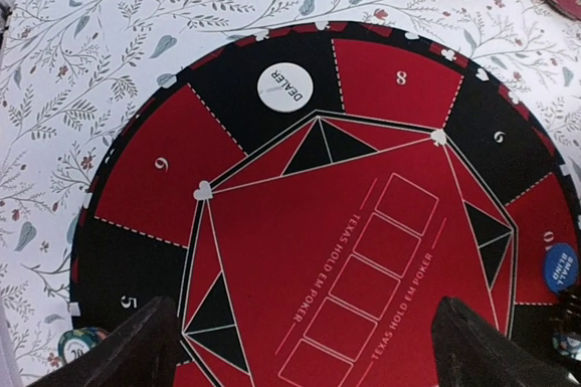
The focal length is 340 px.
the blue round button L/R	right
